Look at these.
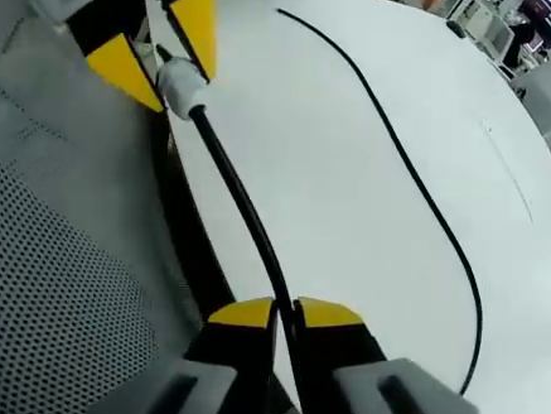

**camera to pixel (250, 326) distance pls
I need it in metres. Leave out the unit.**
0.085

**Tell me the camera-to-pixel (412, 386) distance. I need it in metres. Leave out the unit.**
0.047

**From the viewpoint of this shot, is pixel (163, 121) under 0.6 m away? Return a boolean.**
true

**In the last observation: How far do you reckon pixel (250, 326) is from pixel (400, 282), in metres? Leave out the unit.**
0.213

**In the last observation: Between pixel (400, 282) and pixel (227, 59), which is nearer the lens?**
pixel (400, 282)

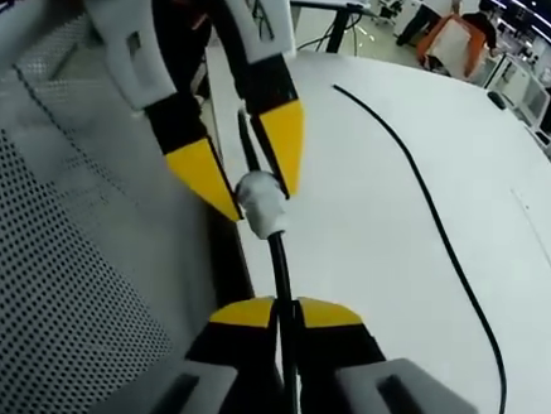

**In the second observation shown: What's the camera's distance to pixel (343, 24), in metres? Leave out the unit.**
0.600

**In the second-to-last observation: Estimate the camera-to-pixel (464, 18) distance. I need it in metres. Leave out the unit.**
2.656

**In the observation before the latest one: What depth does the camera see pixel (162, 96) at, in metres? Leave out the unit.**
0.114

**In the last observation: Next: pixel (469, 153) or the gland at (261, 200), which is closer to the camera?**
gland at (261, 200)

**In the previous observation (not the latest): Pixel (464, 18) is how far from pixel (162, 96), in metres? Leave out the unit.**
4.976

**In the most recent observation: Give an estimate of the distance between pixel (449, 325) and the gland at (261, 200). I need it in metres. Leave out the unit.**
0.274

